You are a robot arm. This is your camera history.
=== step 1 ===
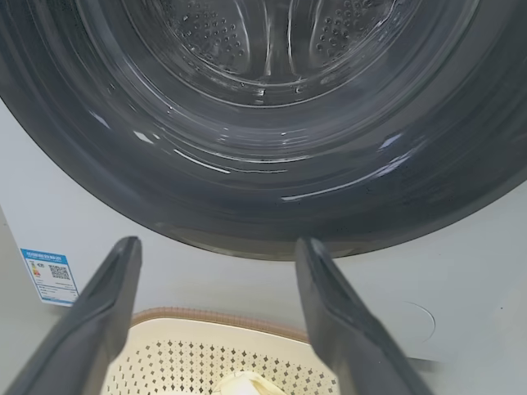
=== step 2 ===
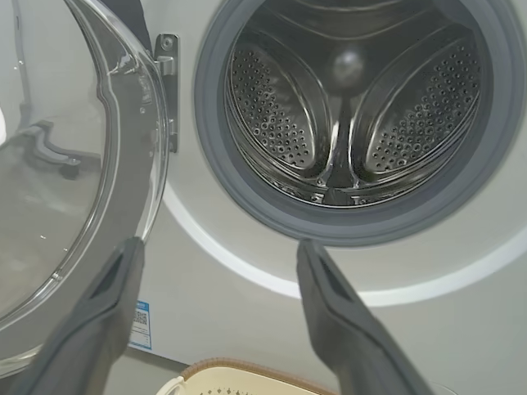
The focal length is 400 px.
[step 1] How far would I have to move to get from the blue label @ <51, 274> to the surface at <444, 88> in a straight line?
496 mm

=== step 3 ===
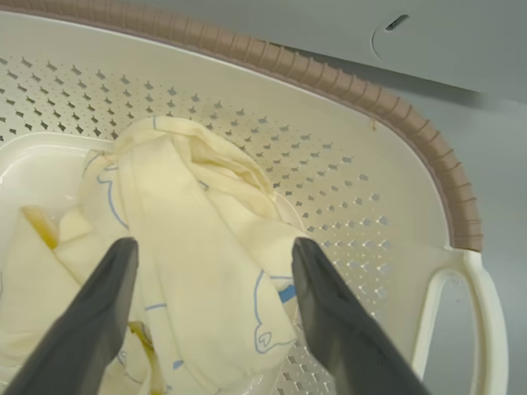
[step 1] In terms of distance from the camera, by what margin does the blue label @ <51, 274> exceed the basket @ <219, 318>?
80 mm

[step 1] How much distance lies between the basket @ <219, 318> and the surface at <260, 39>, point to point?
283 mm

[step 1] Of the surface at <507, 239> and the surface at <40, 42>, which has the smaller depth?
The surface at <40, 42>

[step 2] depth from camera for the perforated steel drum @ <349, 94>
455 mm

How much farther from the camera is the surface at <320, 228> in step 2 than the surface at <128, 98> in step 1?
141 mm

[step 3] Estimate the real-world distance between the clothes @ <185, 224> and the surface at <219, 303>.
30 mm

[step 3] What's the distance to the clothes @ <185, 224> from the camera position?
142 mm

